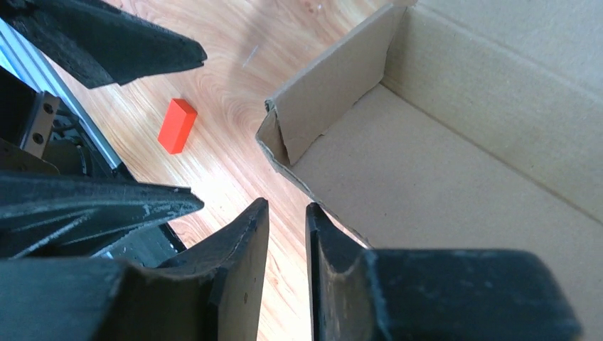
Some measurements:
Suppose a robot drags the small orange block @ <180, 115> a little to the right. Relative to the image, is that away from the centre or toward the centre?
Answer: toward the centre
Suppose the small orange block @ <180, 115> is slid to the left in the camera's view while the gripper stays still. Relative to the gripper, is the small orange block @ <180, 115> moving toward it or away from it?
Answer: away from it
